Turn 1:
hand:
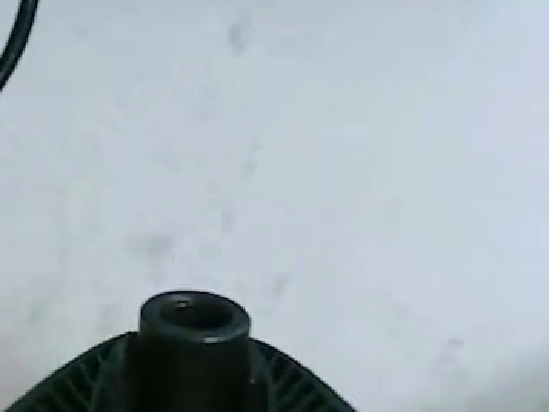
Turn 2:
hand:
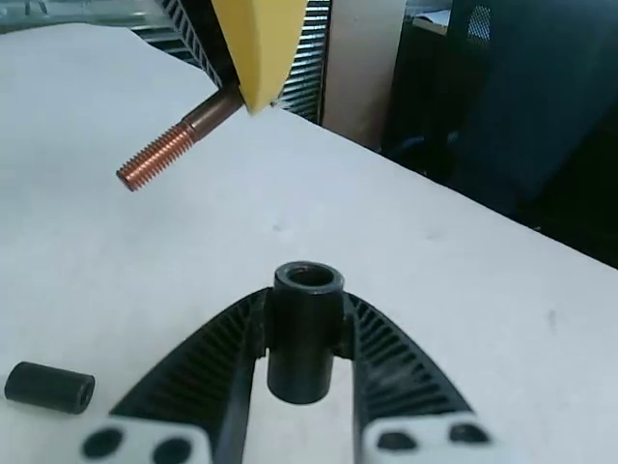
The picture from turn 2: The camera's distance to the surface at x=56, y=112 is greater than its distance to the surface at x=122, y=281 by 14.6 cm.
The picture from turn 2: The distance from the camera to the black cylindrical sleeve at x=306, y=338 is 12.1 cm.
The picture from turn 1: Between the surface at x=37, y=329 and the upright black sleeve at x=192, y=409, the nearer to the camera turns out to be the upright black sleeve at x=192, y=409.
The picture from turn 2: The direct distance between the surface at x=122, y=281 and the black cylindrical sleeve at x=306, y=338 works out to 18.7 cm.
